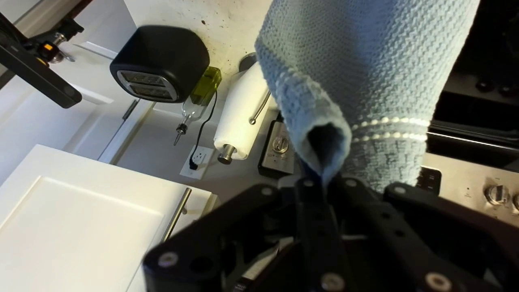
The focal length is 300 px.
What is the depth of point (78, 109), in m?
1.126
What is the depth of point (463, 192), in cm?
76.6
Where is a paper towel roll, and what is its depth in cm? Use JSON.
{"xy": [241, 113], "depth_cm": 80.7}
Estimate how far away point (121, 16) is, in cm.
134.6
